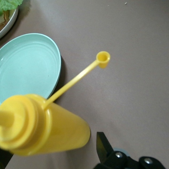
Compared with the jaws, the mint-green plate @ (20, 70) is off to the left.
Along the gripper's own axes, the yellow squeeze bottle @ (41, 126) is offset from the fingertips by 1 cm to the left, 4 cm up and 7 cm back.
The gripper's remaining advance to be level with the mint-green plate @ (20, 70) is 16 cm.
